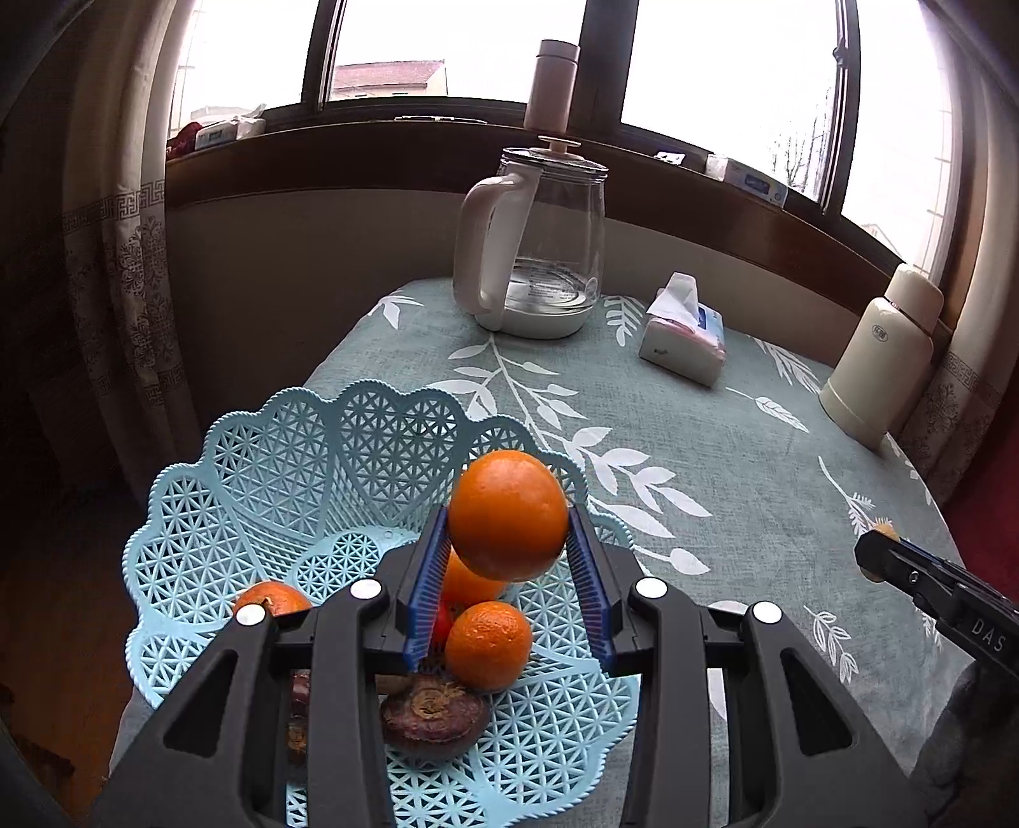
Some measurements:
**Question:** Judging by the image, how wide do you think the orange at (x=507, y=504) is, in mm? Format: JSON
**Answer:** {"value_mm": 35}

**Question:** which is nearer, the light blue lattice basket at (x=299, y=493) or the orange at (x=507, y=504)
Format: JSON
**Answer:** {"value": "orange"}

